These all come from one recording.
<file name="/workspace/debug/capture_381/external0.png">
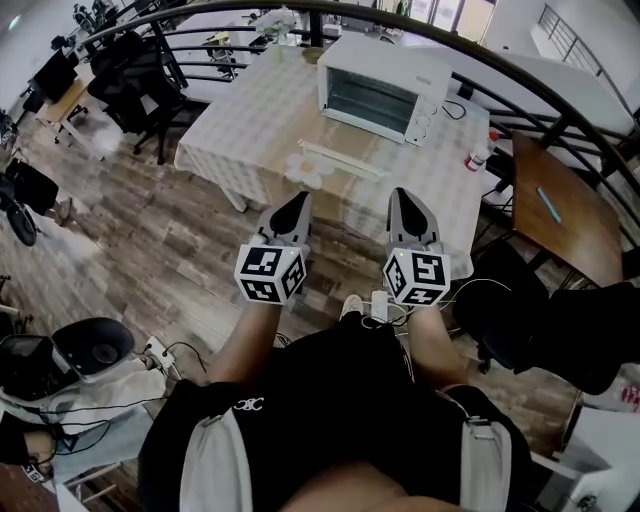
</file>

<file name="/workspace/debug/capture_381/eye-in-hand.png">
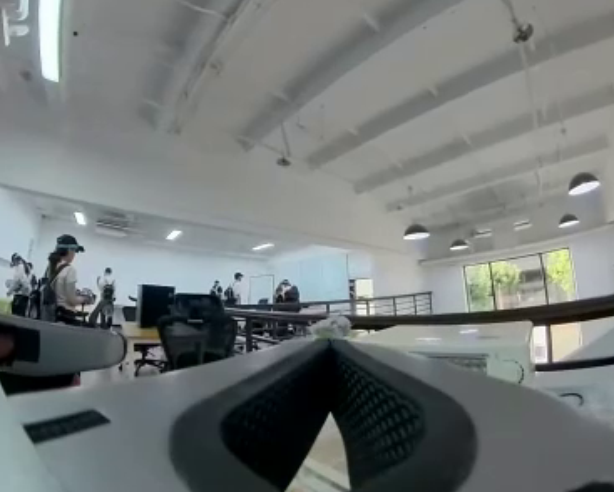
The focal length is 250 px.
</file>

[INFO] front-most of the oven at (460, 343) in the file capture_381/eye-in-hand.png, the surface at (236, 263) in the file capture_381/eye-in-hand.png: The oven at (460, 343) in the file capture_381/eye-in-hand.png.
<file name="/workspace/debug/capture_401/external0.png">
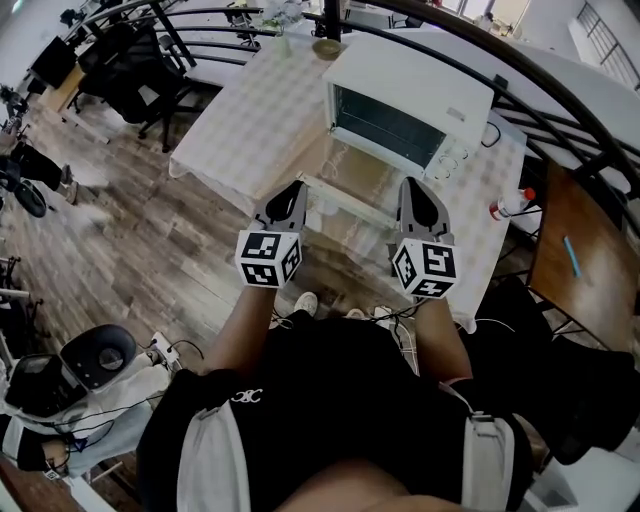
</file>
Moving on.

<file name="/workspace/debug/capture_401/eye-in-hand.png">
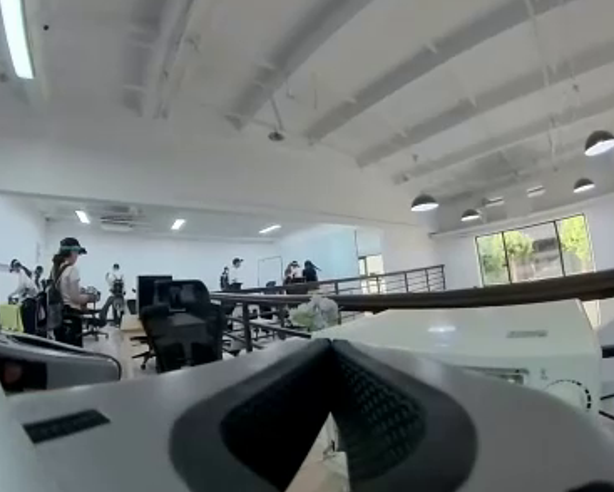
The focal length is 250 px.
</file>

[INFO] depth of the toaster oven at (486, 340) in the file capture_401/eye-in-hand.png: 0.26 metres.
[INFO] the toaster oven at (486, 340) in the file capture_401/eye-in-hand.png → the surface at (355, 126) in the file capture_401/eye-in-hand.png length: 4.59 metres.
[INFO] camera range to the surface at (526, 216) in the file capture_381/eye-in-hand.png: 4.77 metres.
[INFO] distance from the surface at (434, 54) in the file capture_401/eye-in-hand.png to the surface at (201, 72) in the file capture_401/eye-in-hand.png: 3.01 metres.
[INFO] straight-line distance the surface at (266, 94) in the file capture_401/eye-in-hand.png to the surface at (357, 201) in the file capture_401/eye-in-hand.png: 3.05 metres.
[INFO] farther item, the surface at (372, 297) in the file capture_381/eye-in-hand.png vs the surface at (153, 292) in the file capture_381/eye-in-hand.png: The surface at (372, 297) in the file capture_381/eye-in-hand.png.
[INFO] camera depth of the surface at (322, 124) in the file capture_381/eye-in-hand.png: 3.73 metres.
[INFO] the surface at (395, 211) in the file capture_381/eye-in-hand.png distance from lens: 6.25 metres.
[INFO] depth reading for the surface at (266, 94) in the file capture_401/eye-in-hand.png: 3.06 metres.
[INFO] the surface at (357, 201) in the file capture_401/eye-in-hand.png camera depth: 5.38 metres.
